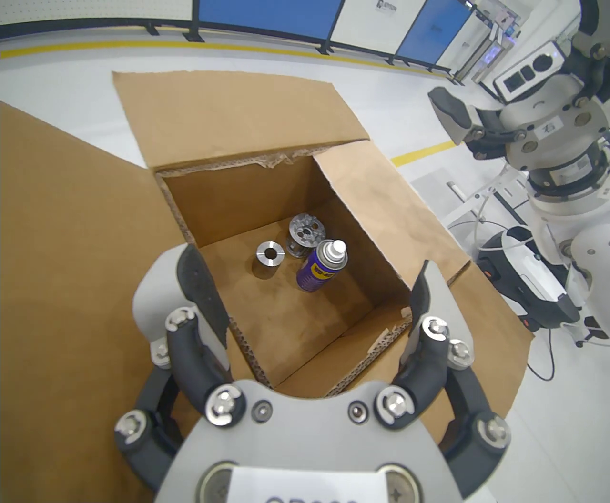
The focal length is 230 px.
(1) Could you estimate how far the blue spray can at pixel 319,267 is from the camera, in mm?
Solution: 294
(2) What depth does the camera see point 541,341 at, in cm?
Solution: 160.3
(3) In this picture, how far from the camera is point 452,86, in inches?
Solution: 172.8
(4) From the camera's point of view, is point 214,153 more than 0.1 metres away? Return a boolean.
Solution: true
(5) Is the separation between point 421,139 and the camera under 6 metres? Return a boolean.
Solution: true
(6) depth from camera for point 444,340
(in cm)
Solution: 7.6
